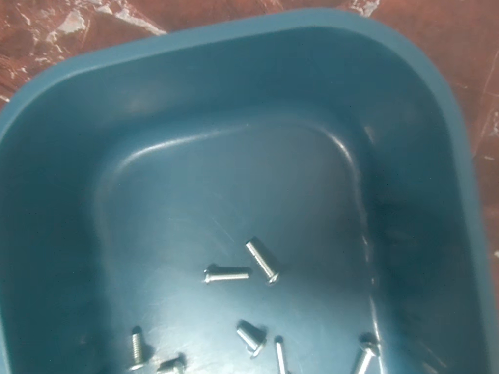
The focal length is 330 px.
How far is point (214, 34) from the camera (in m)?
0.107
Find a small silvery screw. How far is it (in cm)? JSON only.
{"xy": [264, 260], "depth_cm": 17.1}
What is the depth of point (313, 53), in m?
0.121
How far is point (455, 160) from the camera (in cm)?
10.7
